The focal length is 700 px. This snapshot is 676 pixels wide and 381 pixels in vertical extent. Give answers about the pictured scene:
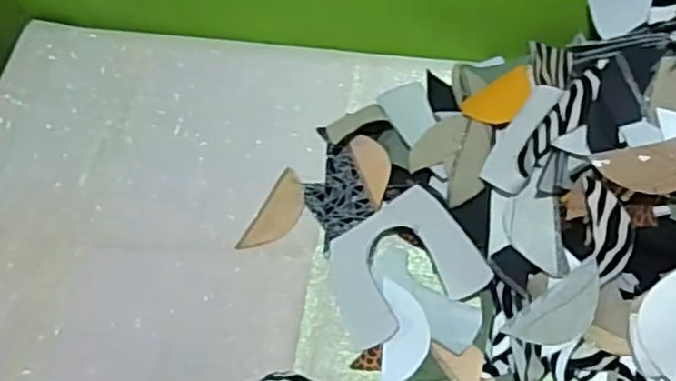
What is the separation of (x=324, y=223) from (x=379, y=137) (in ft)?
0.366

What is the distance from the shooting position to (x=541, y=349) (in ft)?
2.129

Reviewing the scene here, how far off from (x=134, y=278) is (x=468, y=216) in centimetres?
35.3

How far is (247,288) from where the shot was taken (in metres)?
0.741

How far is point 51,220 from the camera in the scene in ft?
2.668

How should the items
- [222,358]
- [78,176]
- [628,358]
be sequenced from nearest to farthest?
[628,358] < [222,358] < [78,176]

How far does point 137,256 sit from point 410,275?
292 millimetres

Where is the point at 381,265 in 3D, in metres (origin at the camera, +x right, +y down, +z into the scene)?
(0.047, 0.078, 0.718)

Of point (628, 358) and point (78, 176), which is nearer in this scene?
point (628, 358)

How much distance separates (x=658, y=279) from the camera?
60.9 centimetres

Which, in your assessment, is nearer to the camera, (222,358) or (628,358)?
(628,358)

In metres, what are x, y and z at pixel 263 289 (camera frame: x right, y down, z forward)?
(-0.072, 0.103, 0.737)

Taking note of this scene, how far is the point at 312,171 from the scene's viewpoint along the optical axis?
78.8 cm

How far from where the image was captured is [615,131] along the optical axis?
624mm

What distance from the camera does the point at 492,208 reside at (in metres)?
0.694

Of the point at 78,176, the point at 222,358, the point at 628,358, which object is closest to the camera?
the point at 628,358

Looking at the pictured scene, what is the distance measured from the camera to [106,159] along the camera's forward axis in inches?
33.33

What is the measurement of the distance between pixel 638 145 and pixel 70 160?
2.019 ft

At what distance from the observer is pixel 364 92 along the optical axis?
0.832 meters

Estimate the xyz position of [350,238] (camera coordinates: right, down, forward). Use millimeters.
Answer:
(16, 51, 738)

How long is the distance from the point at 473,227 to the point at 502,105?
14.9cm

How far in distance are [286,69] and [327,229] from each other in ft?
0.720
